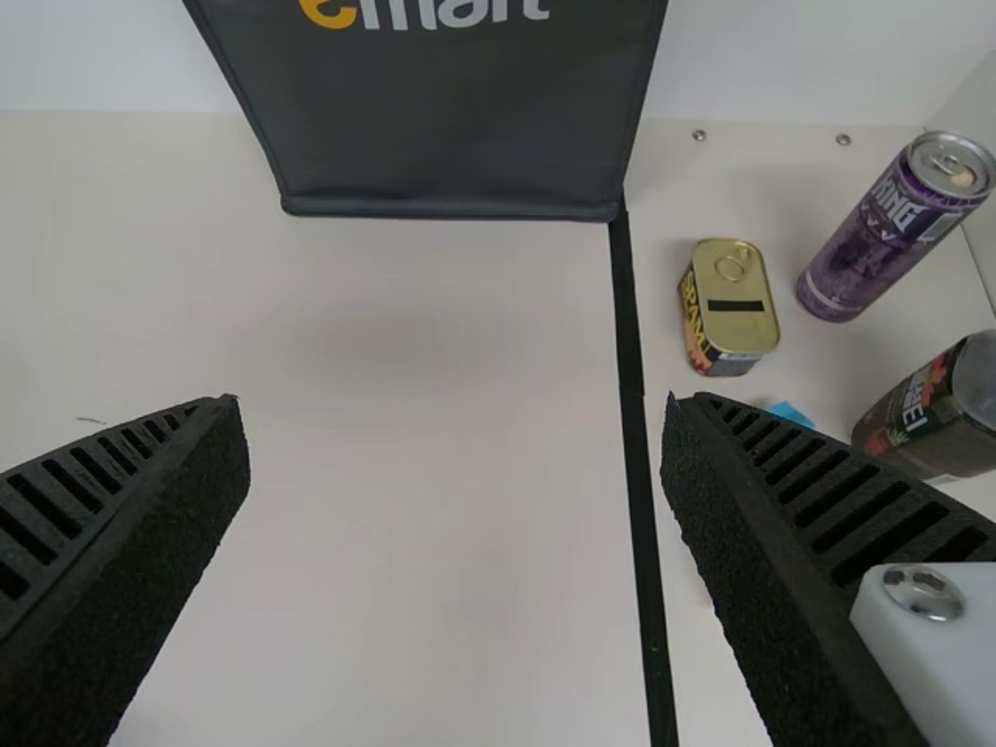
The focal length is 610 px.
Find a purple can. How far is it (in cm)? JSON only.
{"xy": [942, 175], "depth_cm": 37.8}
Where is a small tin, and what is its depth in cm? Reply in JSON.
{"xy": [732, 319], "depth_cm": 45.2}
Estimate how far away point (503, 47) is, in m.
0.40
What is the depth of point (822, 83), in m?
0.56
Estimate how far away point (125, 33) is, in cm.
52.2
